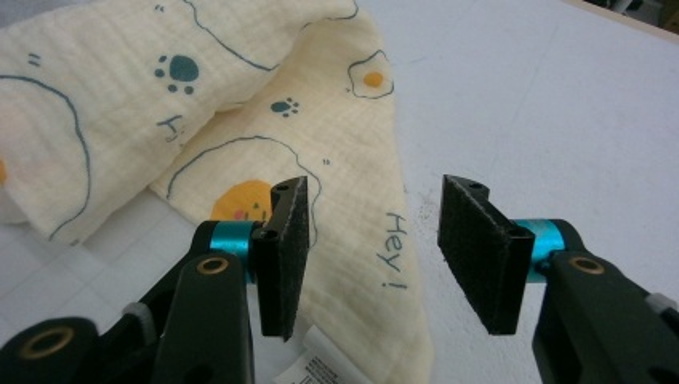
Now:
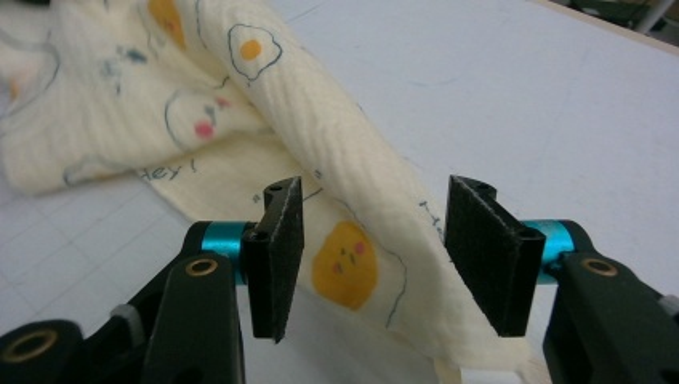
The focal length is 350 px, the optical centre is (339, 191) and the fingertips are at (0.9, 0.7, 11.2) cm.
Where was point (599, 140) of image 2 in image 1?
[565, 115]
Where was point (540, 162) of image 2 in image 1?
[507, 139]
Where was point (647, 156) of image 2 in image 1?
[610, 129]
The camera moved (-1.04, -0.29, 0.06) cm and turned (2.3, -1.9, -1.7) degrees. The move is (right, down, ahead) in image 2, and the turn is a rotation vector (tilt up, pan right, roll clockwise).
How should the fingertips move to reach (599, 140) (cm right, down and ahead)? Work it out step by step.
In image 1: (565, 115)
Lens distortion: small
With the camera's turn undone = (565, 115) rotated by (-2.3, 1.9, 1.7) degrees = (582, 135)
Parallax in x = 582 - 599 = -17 px
Pixels from centre = 582 - 339 = 243 px
Depth = (focal length * move right - pixels from centre * move ahead) / parallax = (350 * (-1.04) - 243 * 0.06) / (-17) = (-364 - 14.58) / (-17) = -378.58 / (-17) = 22.3 cm
Right of the camera: about 16.8 cm
Down from the camera: about -3.3 cm
Offset = (right, down, depth) - fingertips = (16.8, -3.3, 22.3) - (0.9, 0.7, 11.2) = (15.9, -4.0, 11.1) cm
Would the fingertips close on that exact spot? no
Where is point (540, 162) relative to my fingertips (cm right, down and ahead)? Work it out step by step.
In image 1: (507, 139)
Lens distortion: small
With the camera's turn undone = (507, 139) rotated by (-2.3, 1.9, 1.7) degrees = (522, 158)
Parallax in x = 522 - 540 = -18 px
Pixels from centre = 522 - 339 = 183 px
Depth = (focal length * move right - pixels from centre * move ahead) / parallax = (350 * (-1.04) - 183 * 0.06) / (-18) = (-364 - 10.98) / (-18) = -374.98 / (-18) = 20.8 cm
Right of the camera: about 12.1 cm
Down from the camera: about -1.7 cm
Offset = (right, down, depth) - fingertips = (12.1, -1.7, 20.8) - (0.9, 0.7, 11.2) = (11.2, -2.4, 9.6) cm
Would the fingertips close on that exact spot? no
